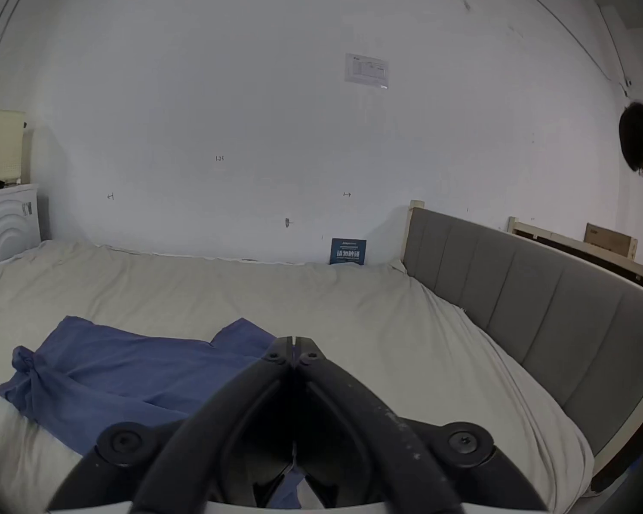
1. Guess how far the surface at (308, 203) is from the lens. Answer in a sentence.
The surface at (308, 203) lies at roughly 44 inches from the camera.
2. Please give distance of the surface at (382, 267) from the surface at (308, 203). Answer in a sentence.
The distance separating the surface at (382, 267) and the surface at (308, 203) is roughly 18 inches.
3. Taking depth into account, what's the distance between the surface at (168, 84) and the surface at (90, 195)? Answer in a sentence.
distance from the surface at (168, 84) to the surface at (90, 195) is roughly 30 inches
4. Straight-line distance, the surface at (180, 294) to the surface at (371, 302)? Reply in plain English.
Straight-line distance, the surface at (180, 294) to the surface at (371, 302): 24 inches.
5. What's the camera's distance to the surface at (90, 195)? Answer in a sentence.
As far as I can tell, the surface at (90, 195) is 36 inches from the camera.
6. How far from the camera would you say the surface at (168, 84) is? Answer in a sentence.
The surface at (168, 84) lies at roughly 32 inches from the camera.
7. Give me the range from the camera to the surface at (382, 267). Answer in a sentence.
In camera coordinates, the surface at (382, 267) has a depth of 45 inches.
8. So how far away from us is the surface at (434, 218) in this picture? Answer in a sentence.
The camera is separated from the surface at (434, 218) by 36 inches.
